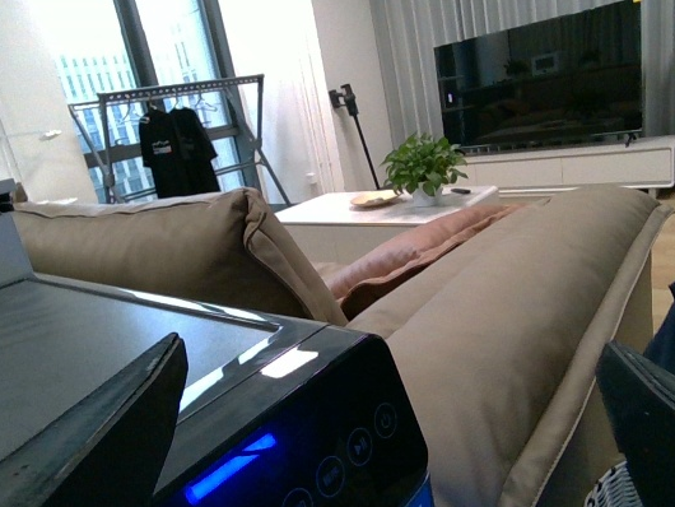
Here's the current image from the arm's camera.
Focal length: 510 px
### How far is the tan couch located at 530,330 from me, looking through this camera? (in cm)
about 58.7 cm

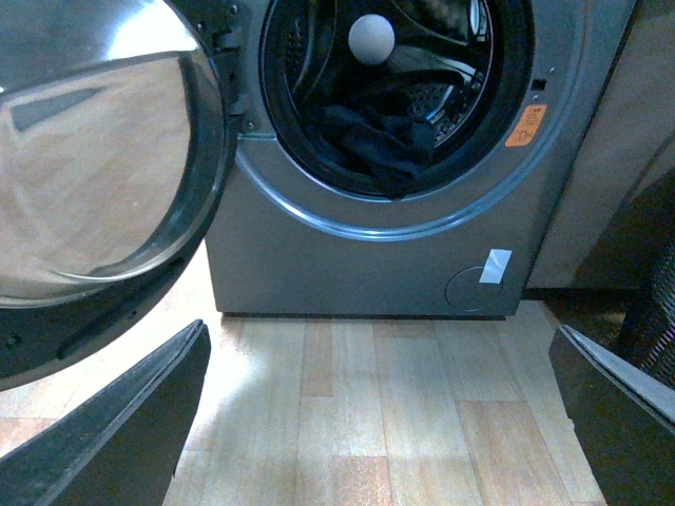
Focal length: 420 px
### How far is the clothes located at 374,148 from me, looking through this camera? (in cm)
about 68.4 cm

